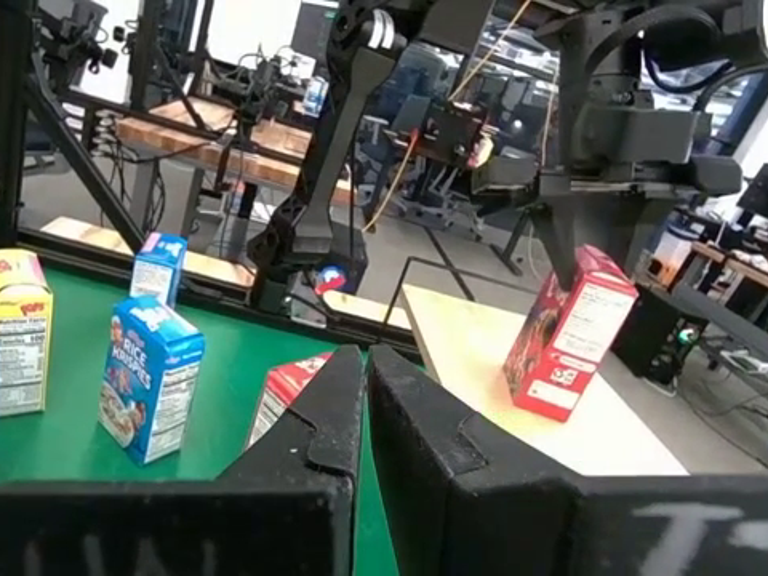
Query: Compute the depth of the laid box at (x=156, y=352) in camera coordinates. (Unit: cm)
Result: 40.1 cm.
Query: Measure the laid box at (x=156, y=352) for me, longest side. (Unit: cm)
Result: 13.5 cm.
